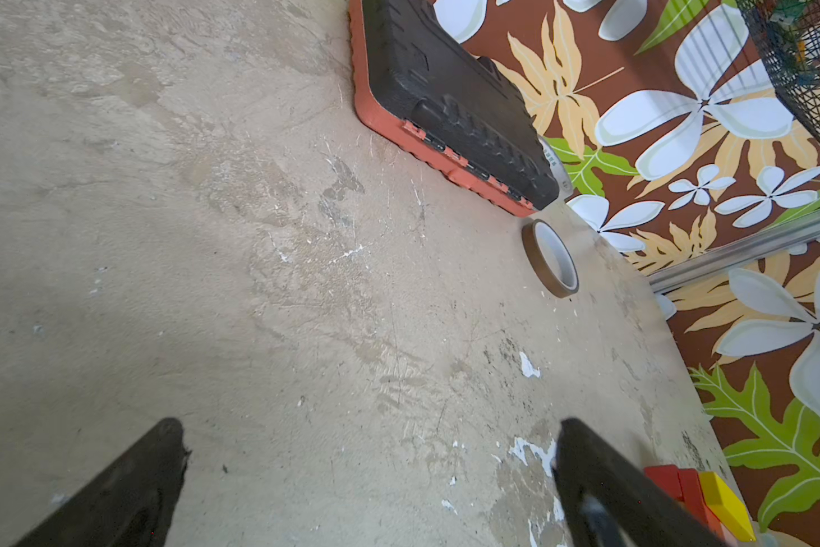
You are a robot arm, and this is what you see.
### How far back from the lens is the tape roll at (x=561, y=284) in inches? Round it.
Around 17 in

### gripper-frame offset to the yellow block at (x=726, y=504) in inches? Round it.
13 in to the right, 11 in down and 5 in forward

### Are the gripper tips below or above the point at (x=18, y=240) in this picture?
Below

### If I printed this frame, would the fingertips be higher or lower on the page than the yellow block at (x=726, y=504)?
Higher

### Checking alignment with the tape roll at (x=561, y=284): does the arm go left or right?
Right

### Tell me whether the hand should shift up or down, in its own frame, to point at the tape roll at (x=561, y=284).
Down

